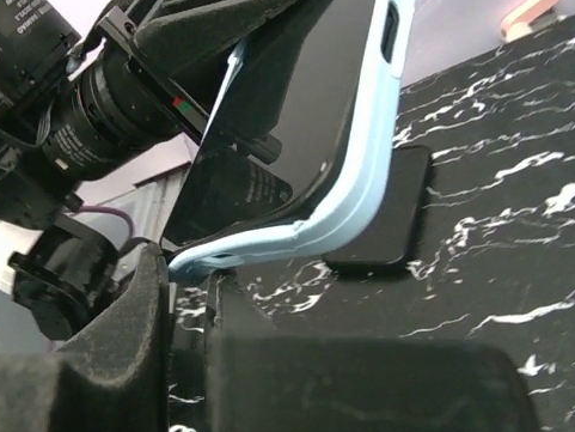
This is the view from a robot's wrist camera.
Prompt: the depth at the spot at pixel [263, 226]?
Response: 4in

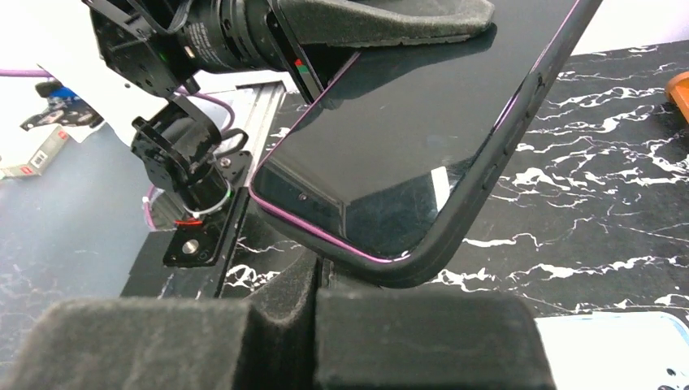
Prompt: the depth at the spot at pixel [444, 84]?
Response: 4in

